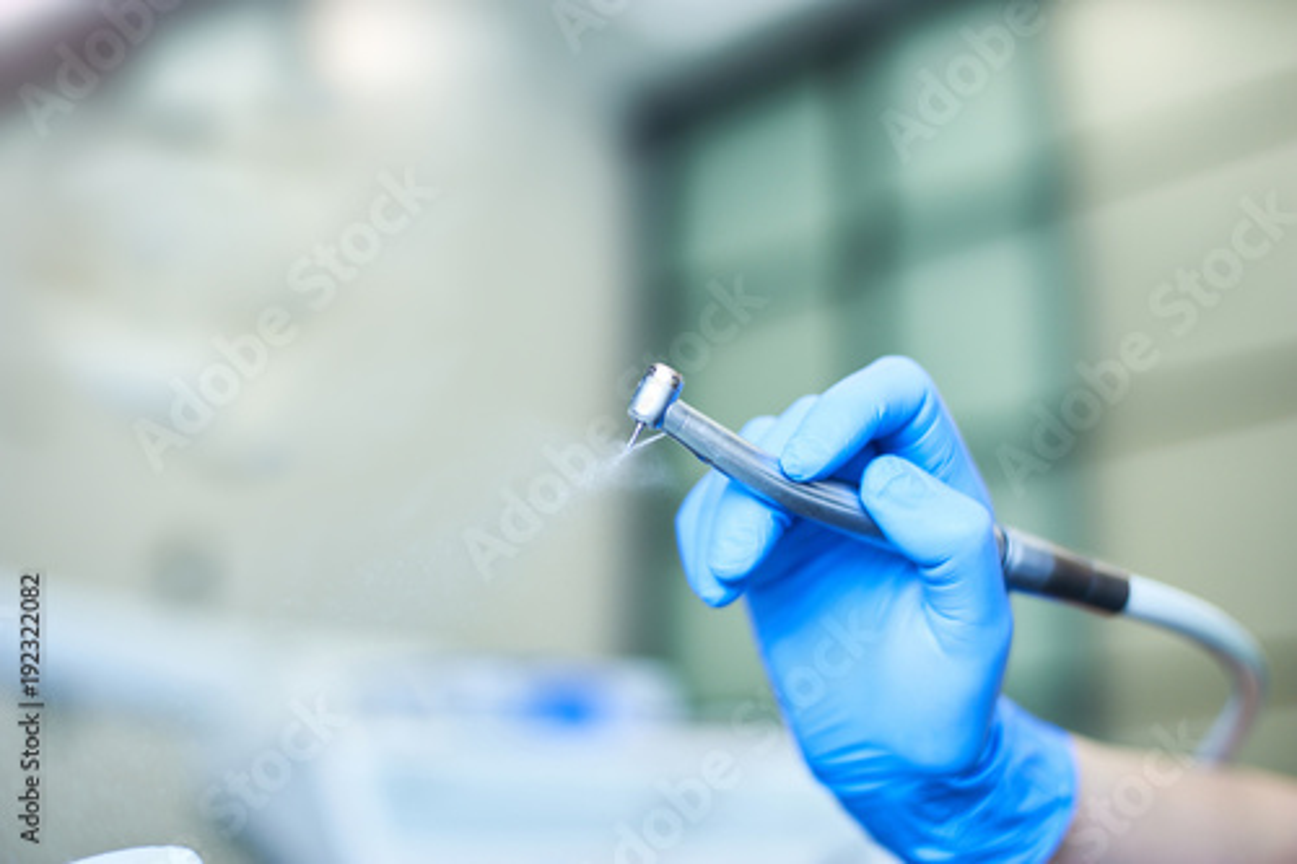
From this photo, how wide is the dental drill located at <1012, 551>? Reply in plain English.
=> Measured across, the dental drill located at <1012, 551> comes to 17 mm.
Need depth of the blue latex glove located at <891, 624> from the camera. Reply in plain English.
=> In this image, the depth of the blue latex glove located at <891, 624> is roughly 468 mm.
